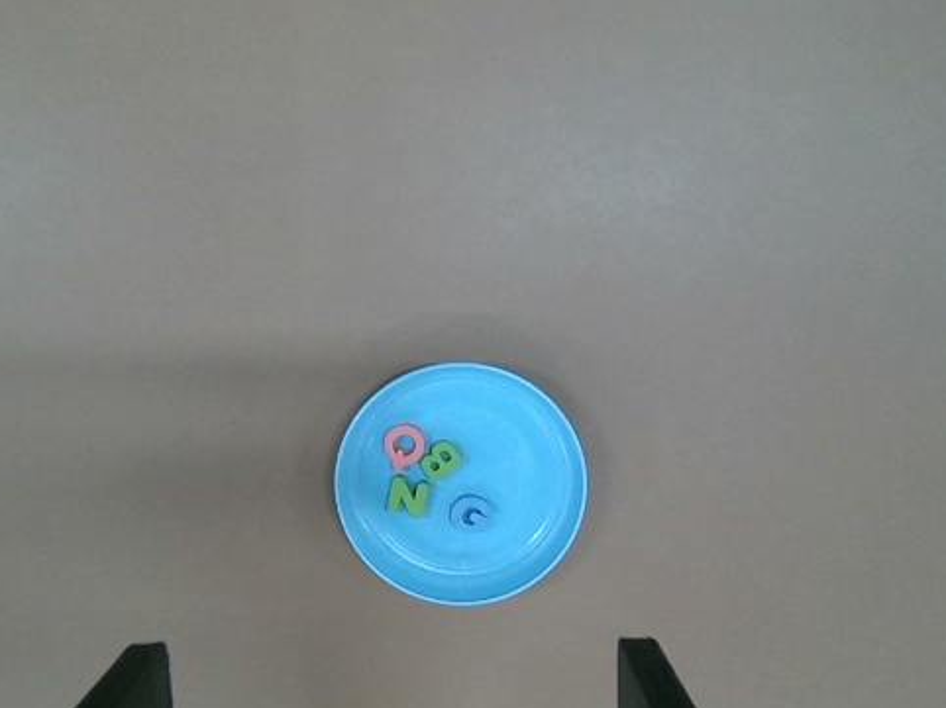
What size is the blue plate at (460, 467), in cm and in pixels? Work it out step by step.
Actual size ≈ 19.8 cm
Edge pixels: (373, 397), (548, 571)
Size in pixels = √((548 - 373)² + (571 - 397)²) = 247 px
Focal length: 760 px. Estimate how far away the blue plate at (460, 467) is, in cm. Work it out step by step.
Distance = focal length × actual size / size in pixels = 760 × 19.8 / 247 = 60.9 cm
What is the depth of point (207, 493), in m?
0.63
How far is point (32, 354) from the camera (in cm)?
62.0
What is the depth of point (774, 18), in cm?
55.4
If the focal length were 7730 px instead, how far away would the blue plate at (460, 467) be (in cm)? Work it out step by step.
Distance = focal length × actual size / size in pixels = 7730 × 19.8 / 247 = 619.7 cm
